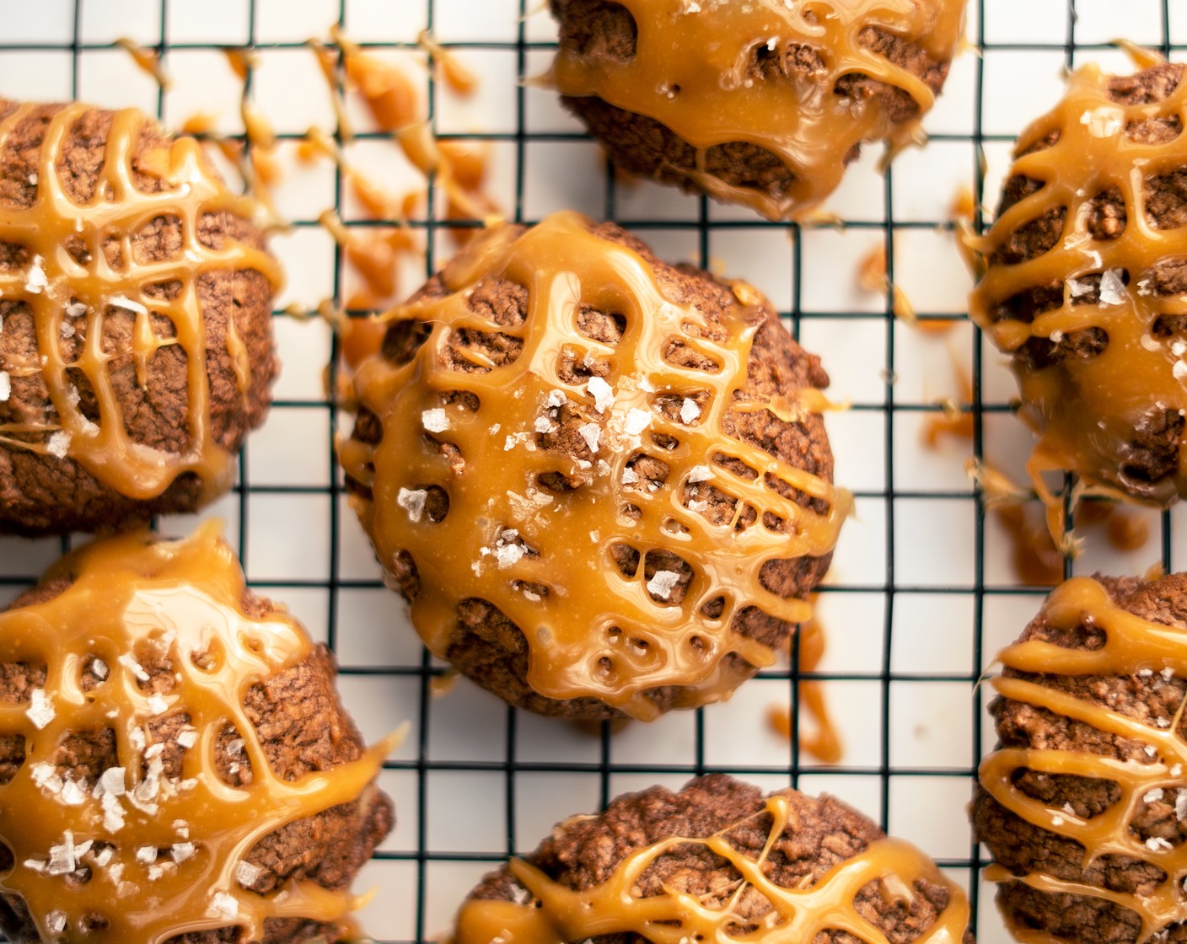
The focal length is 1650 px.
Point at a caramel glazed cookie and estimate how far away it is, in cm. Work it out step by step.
Location: (593, 470)
Endpoints: (432, 281), (760, 667)
Span in pixels = sqrt((760 - 432)**2 + (667 - 281)**2) = 507 px
Actual span ~ 6.7 cm
Depth = focal length * actual span / span in pixels = 1650 * 6.7 / 507 = 21.8 cm
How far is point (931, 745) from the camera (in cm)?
25.9
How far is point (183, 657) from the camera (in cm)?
21.8
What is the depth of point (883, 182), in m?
0.261
